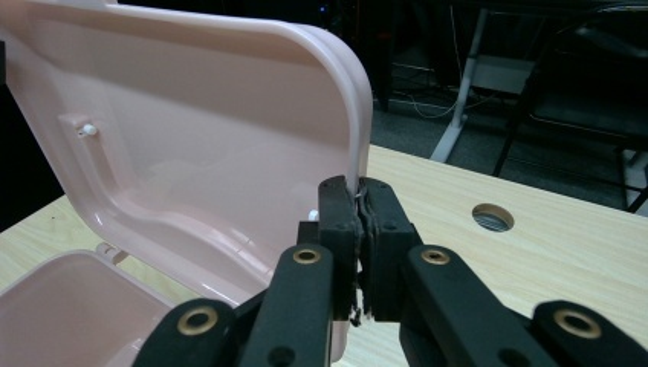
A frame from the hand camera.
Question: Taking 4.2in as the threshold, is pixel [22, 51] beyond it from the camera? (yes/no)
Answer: yes

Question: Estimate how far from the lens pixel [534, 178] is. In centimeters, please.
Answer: about 144.5cm

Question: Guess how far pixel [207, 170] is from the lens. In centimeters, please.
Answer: about 18.2cm

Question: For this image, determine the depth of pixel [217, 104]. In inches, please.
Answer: about 6.1in

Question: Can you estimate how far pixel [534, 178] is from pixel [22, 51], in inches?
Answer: about 65.7in

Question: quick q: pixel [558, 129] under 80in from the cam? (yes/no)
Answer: yes

